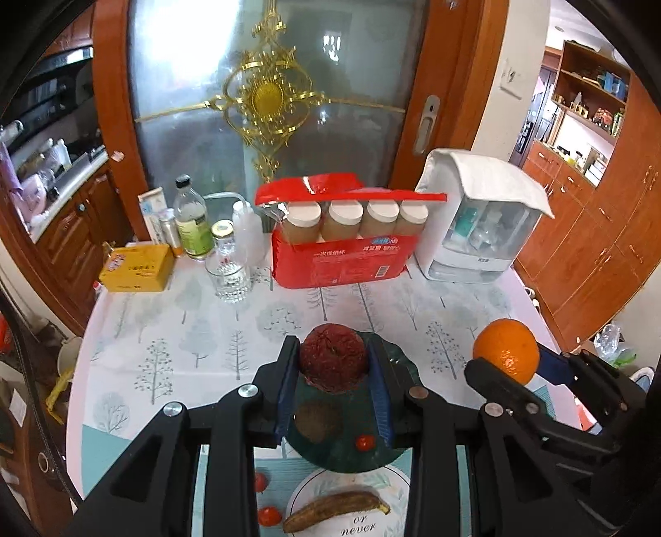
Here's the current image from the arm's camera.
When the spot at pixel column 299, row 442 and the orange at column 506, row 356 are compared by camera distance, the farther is the spot at pixel column 299, row 442.
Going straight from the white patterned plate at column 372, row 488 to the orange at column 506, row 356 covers 13 inches.
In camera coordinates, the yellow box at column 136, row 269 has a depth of 17 inches.
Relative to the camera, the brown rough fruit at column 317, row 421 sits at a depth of 12 inches.
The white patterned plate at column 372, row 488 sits 11 inches from the camera.
